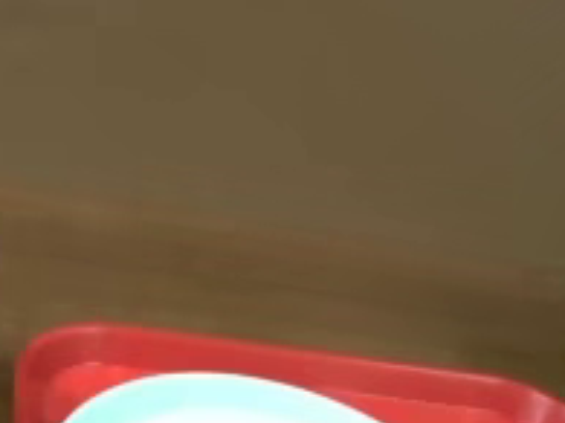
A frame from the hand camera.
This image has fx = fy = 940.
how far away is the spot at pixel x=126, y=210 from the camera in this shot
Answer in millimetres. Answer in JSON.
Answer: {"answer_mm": 597}
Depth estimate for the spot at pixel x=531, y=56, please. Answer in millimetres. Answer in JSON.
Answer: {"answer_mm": 643}
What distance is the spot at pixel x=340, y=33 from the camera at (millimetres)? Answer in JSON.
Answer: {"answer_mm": 597}
